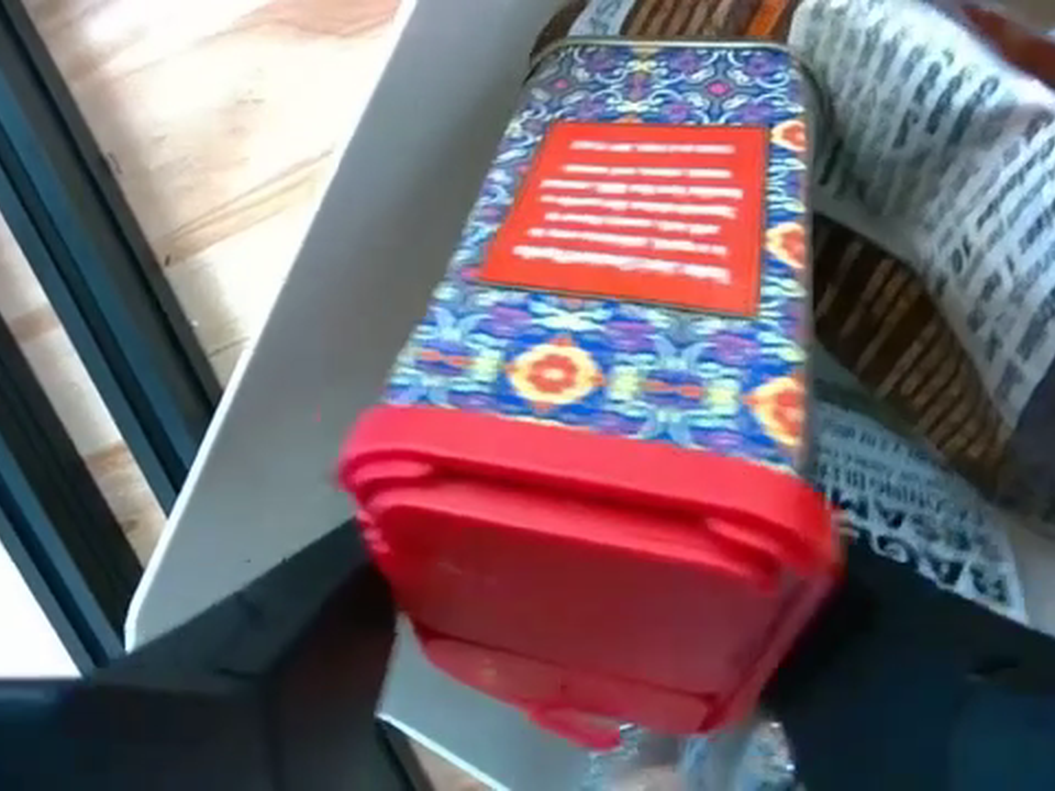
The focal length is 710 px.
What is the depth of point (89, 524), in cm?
20.8
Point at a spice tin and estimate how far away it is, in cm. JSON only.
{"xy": [576, 460], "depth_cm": 6.3}
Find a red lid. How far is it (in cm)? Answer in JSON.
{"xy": [592, 519], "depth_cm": 6.3}
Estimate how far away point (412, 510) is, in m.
0.067
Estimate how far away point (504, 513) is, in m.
0.065
